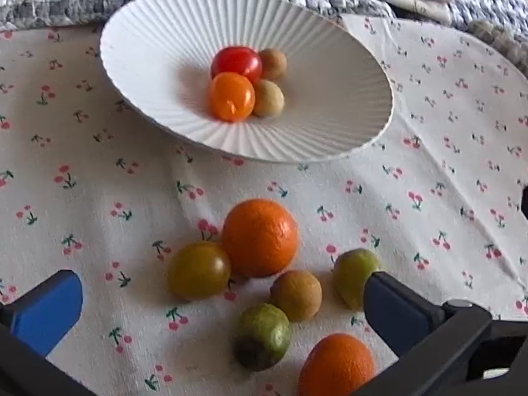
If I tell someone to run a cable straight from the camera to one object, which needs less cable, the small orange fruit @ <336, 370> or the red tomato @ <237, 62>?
The small orange fruit

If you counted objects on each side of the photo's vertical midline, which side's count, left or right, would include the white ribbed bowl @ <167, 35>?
Left

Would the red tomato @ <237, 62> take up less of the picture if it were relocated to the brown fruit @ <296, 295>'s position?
No

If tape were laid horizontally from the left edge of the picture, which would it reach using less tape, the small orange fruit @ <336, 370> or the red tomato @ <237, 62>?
The red tomato

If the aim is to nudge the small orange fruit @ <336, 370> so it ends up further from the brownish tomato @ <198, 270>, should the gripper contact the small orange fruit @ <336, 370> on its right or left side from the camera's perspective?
Left

